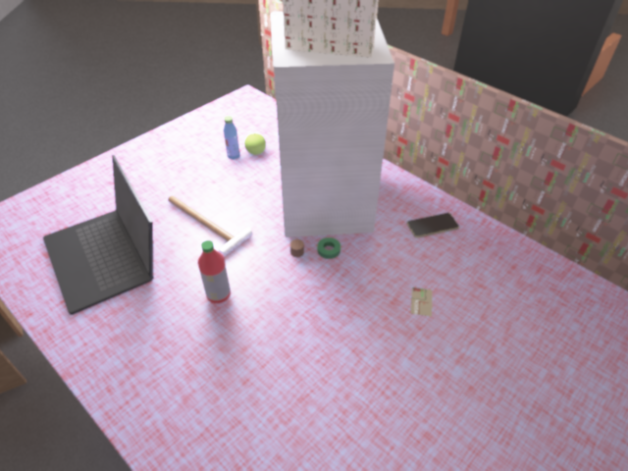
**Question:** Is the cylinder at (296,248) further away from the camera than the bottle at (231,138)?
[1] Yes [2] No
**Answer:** [2]

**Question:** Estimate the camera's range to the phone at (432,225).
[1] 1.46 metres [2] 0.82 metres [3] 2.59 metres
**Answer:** [1]

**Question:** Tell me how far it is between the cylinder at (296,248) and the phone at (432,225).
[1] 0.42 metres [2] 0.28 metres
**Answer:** [1]

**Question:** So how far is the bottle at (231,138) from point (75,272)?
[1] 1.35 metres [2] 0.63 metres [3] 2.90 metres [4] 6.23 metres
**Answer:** [2]

